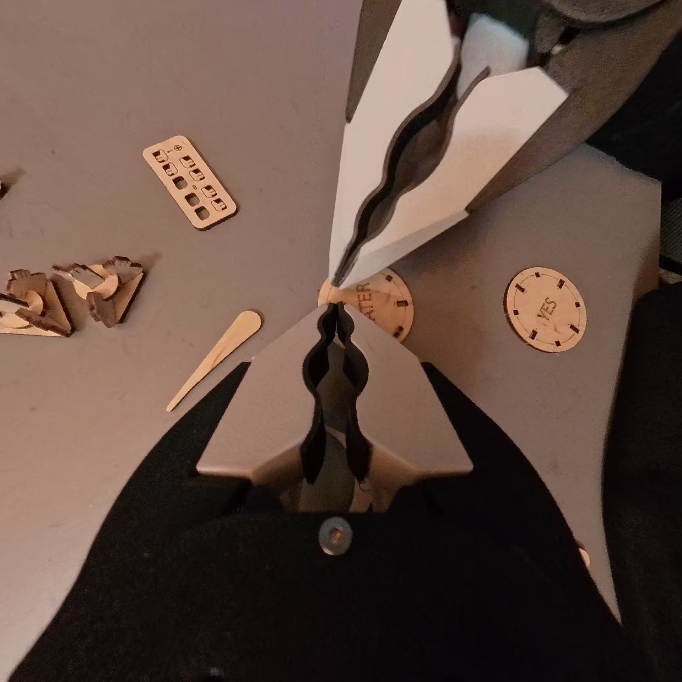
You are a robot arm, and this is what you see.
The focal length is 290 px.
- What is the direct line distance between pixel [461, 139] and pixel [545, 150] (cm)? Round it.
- 3 cm.
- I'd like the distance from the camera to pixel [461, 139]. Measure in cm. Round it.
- 10 cm.
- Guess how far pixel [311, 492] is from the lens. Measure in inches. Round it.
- 5 in.
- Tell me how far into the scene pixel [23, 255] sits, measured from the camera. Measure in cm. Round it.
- 14 cm.
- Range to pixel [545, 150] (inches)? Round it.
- 4 in.
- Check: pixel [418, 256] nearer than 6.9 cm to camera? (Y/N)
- N.
